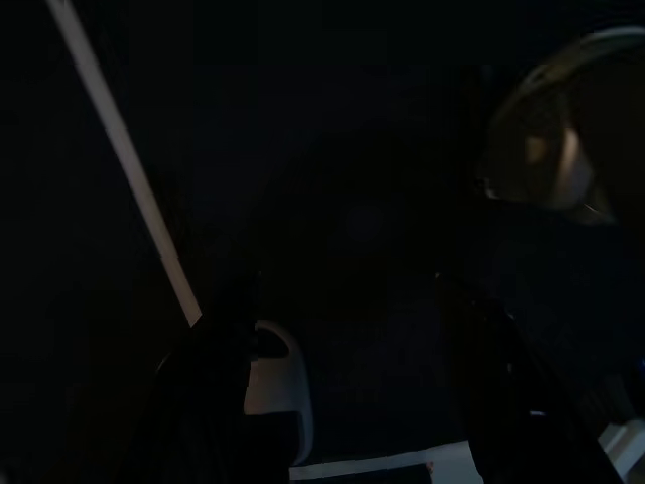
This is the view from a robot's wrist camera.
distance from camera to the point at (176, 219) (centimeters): 52
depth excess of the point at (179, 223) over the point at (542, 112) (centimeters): 32
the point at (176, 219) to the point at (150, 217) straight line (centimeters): 3
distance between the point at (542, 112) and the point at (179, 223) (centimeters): 43
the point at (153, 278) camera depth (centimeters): 54
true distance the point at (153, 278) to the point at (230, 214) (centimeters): 14
